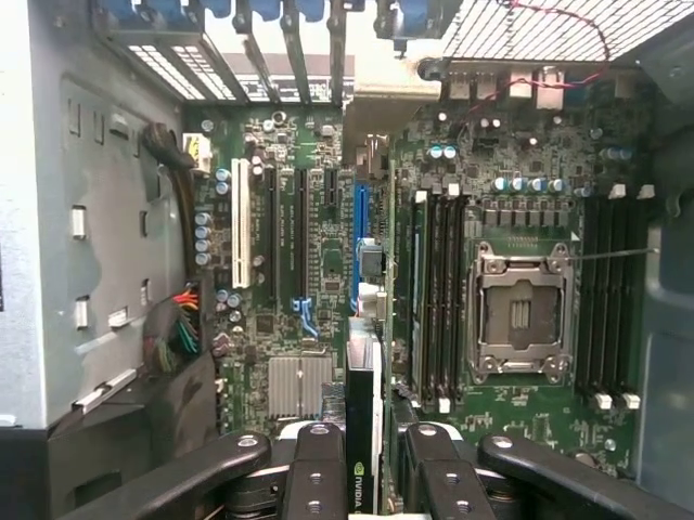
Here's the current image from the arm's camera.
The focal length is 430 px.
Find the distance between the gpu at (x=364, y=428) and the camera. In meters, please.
0.125 m
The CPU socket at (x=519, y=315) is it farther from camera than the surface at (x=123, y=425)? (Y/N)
Y
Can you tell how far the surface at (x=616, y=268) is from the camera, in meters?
0.302 m
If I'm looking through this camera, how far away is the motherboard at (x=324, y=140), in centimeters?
29.4 cm
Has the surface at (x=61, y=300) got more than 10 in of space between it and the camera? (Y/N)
N
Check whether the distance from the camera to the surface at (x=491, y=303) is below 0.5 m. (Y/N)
Y
